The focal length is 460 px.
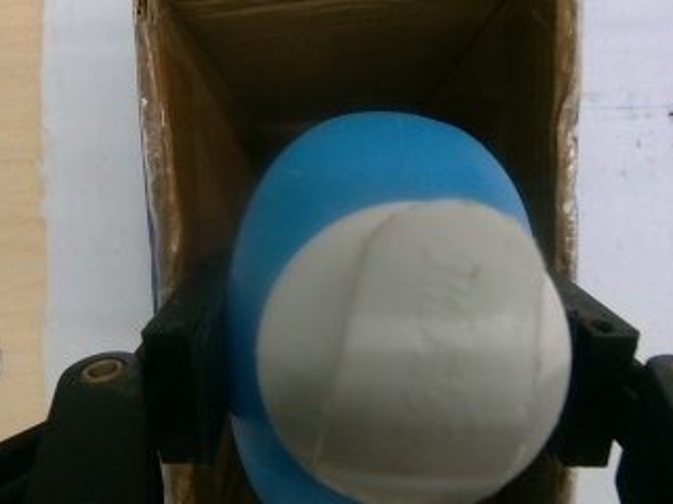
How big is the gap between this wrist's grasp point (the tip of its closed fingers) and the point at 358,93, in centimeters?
11.9

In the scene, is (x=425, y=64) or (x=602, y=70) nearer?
(x=425, y=64)

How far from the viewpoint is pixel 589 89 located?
0.268 meters

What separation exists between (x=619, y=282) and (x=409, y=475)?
0.263 m

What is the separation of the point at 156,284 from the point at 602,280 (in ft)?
0.846

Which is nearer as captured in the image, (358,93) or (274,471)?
(274,471)

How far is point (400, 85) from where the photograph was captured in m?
0.193

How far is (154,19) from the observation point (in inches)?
4.03

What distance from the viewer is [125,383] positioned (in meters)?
0.063

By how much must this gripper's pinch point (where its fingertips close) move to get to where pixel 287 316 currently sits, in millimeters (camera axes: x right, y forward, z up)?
(-13, -51, -1)

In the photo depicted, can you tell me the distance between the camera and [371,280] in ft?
0.199

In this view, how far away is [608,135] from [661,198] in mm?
48

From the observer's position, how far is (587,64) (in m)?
0.267

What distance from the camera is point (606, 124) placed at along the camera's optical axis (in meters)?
0.269

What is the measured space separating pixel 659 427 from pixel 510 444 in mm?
21

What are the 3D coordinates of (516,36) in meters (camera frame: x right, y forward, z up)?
(0.048, 0.123, 0.058)

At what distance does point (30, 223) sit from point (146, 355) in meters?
0.277

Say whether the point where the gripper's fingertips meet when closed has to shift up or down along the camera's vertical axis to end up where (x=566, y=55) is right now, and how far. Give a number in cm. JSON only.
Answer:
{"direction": "up", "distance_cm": 5.3}

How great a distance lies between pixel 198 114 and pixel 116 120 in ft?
0.556

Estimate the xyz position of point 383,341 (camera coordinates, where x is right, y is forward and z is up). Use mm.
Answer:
(6, 59, -12)

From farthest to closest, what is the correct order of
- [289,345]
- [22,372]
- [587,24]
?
1. [22,372]
2. [587,24]
3. [289,345]

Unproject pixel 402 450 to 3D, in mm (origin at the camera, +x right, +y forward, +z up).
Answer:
(9, 60, -26)

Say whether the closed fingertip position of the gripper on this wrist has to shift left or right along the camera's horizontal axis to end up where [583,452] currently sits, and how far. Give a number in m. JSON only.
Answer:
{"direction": "right", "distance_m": 0.037}

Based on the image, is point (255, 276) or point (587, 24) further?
point (587, 24)

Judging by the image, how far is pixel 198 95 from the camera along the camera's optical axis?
0.135 metres

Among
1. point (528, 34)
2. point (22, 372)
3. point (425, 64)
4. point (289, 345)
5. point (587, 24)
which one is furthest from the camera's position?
point (22, 372)

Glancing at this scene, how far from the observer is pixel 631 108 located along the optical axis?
0.268m
